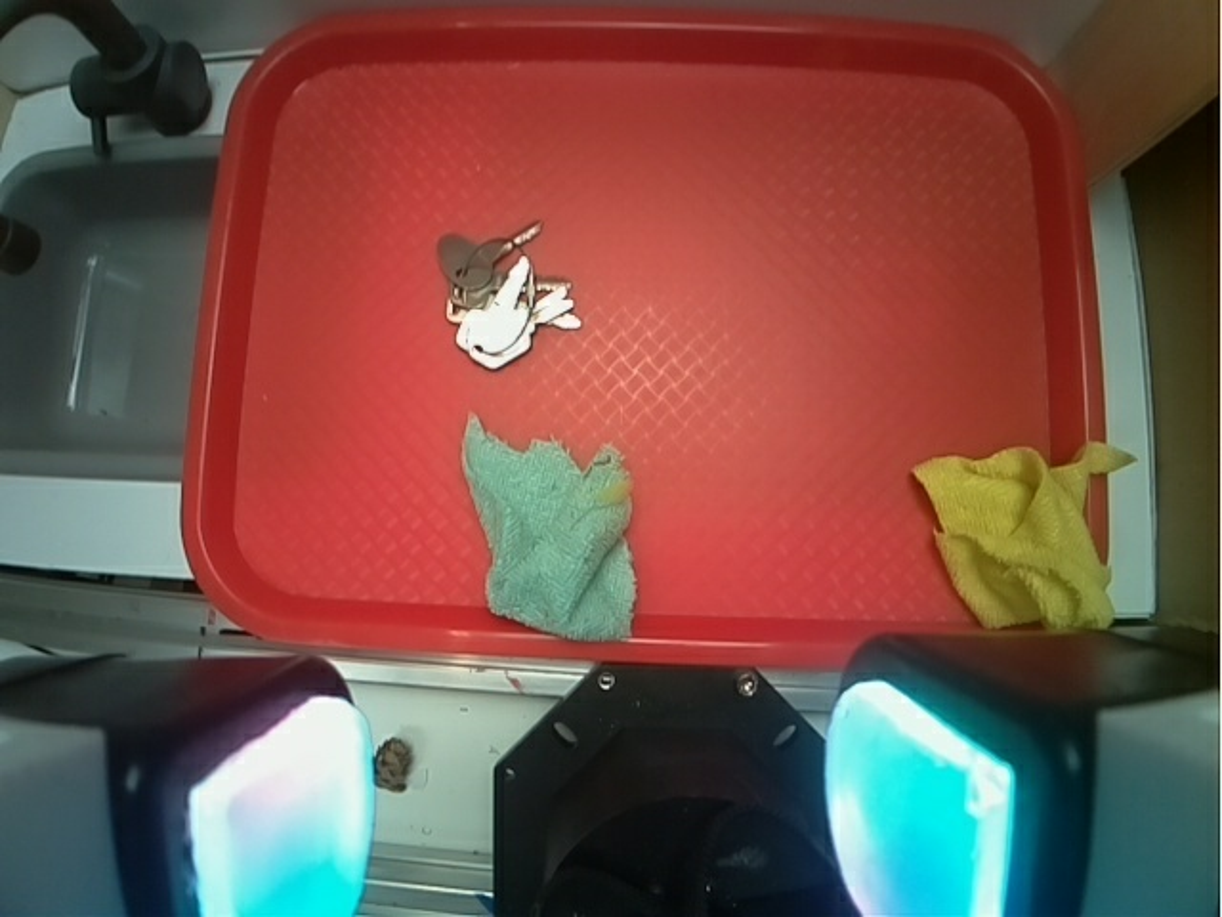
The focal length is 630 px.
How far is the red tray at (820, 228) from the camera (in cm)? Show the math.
Real span: about 41.0 cm
Edges: (200, 322), (1099, 351)
Span in pixels = sqrt((1099 - 200)^2 + (351 - 322)^2) = 899 px
Distance from the camera = focal length * real span / span in pixels = 630 * 41.0 / 899 = 28.7 cm
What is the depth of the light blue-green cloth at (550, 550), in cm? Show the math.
Real span: about 8.1 cm
Edges: (545, 442), (555, 634)
Span in pixels = sqrt((555 - 545)^2 + (634 - 442)^2) = 192 px
Distance from the camera = focal length * real span / span in pixels = 630 * 8.1 / 192 = 26.6 cm
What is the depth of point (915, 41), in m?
0.282
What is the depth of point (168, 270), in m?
0.340
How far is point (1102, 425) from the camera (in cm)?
26.5
